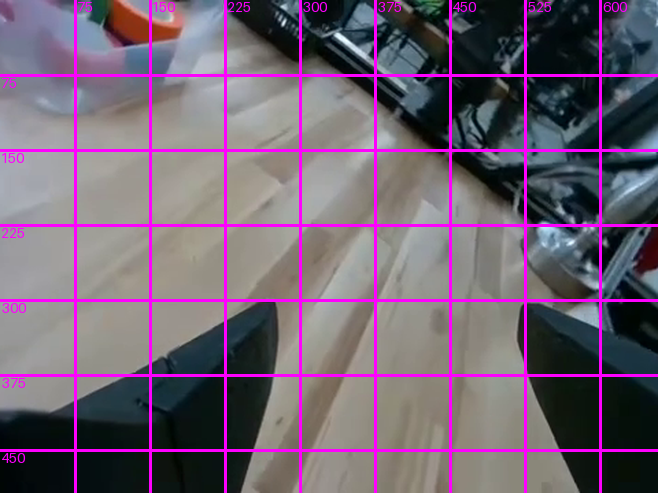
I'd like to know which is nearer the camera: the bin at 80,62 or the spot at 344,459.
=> spot at 344,459
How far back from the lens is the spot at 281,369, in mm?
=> 297
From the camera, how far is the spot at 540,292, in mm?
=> 593
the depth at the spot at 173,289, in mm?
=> 297
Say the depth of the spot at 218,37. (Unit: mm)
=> 587
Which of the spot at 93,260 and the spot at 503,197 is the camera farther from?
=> spot at 503,197
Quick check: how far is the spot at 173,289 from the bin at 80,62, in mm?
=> 185
